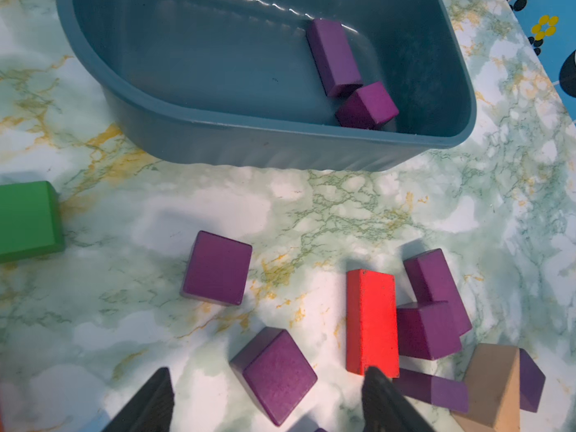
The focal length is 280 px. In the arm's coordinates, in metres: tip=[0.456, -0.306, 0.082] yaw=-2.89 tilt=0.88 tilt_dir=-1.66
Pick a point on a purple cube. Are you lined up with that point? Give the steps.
Purple cube: pixel (275, 379)
Where the gripper would land if lowered straight down: (218, 361)
Offset right in the picture ≈ 0.022 m
Offset up in the picture ≈ -0.007 m
Picture right, in the arm's axes = (cos(yaw), sin(yaw)) = (cos(-2.89), sin(-2.89)) = (-0.969, -0.249)
Picture up, in the arm's axes = (-sin(yaw), cos(yaw)) = (0.249, -0.969)
Move = offset right × picture right + offset up × picture up = 0.022 × (-0.969, -0.249) + (-0.007) × (0.249, -0.969) = (-0.023, 0.001) m
Goal = tip + move = (0.456, -0.306) + (-0.023, 0.001) = (0.433, -0.305) m
Length of the move = √((-0.023)² + 0.001²) = 0.023 m
Lined up (within 0.02 m)? 0.023 ≥ 0.02, so no
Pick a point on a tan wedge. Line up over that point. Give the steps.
Tan wedge: pixel (496, 404)
Where the gripper would land if lowered straight down: (218, 361)
Offset right in the picture ≈ 0.178 m
Offset up in the picture ≈ -0.029 m
Picture right, in the arm's axes = (cos(yaw), sin(yaw)) = (cos(-2.89), sin(-2.89)) = (-0.969, -0.249)
Picture up, in the arm's axes = (-sin(yaw), cos(yaw)) = (0.249, -0.969)
Move = offset right × picture right + offset up × picture up = 0.178 × (-0.969, -0.249) + (-0.029) × (0.249, -0.969) = (-0.180, -0.016) m
Goal = tip + move = (0.456, -0.306) + (-0.180, -0.016) = (0.276, -0.322) m
Length of the move = √((-0.180)² + (-0.016)²) = 0.181 m
Lined up to begin with (within 0.02 m)? 0.181 ≥ 0.02, so no
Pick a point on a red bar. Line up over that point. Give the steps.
Red bar: pixel (371, 322)
Where the gripper would land if lowered straight down: (218, 361)
Offset right in the picture ≈ 0.095 m
Offset up in the picture ≈ 0.019 m
Picture right, in the arm's axes = (cos(yaw), sin(yaw)) = (cos(-2.89), sin(-2.89)) = (-0.969, -0.249)
Picture up, in the arm's axes = (-sin(yaw), cos(yaw)) = (0.249, -0.969)
Move = offset right × picture right + offset up × picture up = 0.095 × (-0.969, -0.249) + 0.019 × (0.249, -0.969) = (-0.087, -0.042) m
Goal = tip + move = (0.456, -0.306) + (-0.087, -0.042) = (0.369, -0.348) m
Length of the move = √((-0.087)² + (-0.042)²) = 0.097 m
Lined up to begin with (within 0.02 m)? 0.097 ≥ 0.02, so no
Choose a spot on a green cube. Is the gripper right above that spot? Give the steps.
Green cube: pixel (14, 220)
Where the gripper would land if lowered straight down: (218, 361)
Offset right in the picture ≈ -0.100 m
Offset up in the picture ≈ 0.059 m
Picture right, in the arm's axes = (cos(yaw), sin(yaw)) = (cos(-2.89), sin(-2.89)) = (-0.969, -0.249)
Picture up, in the arm's axes = (-sin(yaw), cos(yaw)) = (0.249, -0.969)
Move = offset right × picture right + offset up × picture up = -0.100 × (-0.969, -0.249) + 0.059 × (0.249, -0.969) = (0.112, -0.032) m
Goal = tip + move = (0.456, -0.306) + (0.112, -0.032) = (0.568, -0.338) m
Length of the move = √(0.112² + (-0.032)²) = 0.116 m
Lined up (within 0.02 m)? 0.116 ≥ 0.02, so no
